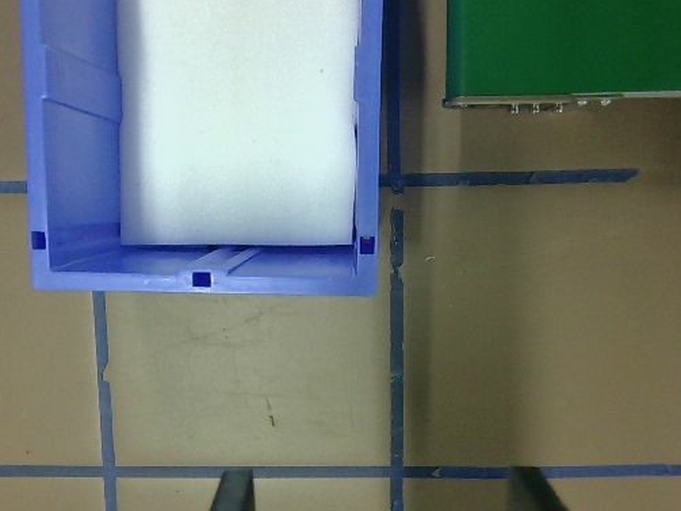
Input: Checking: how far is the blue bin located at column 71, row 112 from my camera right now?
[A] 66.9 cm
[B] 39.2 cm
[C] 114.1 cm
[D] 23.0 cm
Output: B
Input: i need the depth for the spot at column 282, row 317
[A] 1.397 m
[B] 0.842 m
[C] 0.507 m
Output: C
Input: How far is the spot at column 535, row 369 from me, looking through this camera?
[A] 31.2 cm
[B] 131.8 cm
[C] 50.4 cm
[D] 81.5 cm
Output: C
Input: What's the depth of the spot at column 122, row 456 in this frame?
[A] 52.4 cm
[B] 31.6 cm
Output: A
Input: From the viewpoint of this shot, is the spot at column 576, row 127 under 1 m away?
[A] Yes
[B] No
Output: A
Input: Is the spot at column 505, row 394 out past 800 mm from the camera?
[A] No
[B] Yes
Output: A
